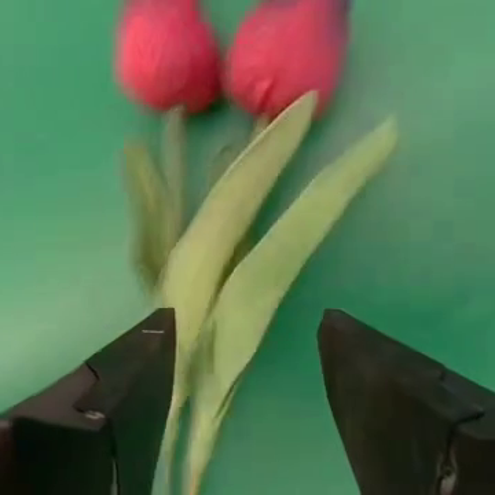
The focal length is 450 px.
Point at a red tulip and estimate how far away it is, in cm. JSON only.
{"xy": [167, 41], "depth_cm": 13.9}
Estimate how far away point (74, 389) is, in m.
0.065
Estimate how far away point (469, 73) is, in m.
0.146
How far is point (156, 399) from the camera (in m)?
0.088
